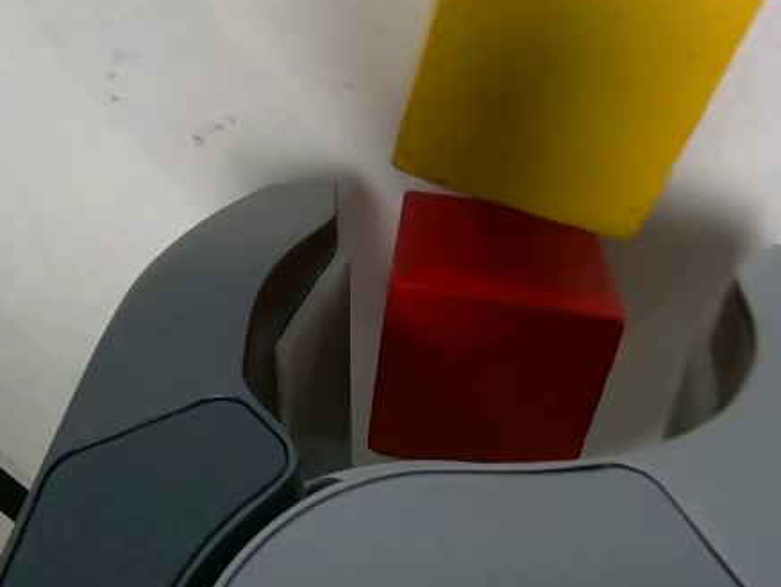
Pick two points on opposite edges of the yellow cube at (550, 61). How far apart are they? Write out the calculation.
Real size ≈ 4.0 cm
Opposite edges: (432, 25), (702, 108)
Size in pixels = √((702 - 432)² + (108 - 25)²) = 282 px
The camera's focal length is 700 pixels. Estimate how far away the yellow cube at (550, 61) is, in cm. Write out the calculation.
Distance from the camera = focal length × real size / size in pixels = 700 × 4.0 / 282 = 9.9 cm
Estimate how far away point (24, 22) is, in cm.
14.2
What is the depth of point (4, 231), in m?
0.172
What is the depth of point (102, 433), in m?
0.074
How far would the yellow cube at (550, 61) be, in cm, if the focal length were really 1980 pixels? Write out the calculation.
Distance from the camera = focal length × real size / size in pixels = 1980 × 4.0 / 282 = 28.1 cm
